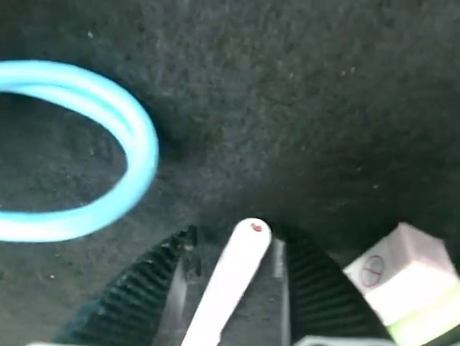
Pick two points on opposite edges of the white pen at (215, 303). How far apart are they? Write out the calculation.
True size ≈ 1.4 cm
Opposite edges: (202, 296), (232, 312)
Size in the image = √((232 − 202)² + (312 − 296)²) = 34 px
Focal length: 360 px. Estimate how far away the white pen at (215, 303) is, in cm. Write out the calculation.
Depth = focal length × true size ÷ size in the image = 360 × 1.4 ÷ 34 = 14.8 cm
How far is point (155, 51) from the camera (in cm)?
8.7
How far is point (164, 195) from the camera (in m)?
0.115
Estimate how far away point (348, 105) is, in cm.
8.7
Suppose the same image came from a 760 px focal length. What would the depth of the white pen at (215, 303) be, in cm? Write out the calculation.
Depth = focal length × true size ÷ size in the image = 760 × 1.4 ÷ 34 = 31.3 cm
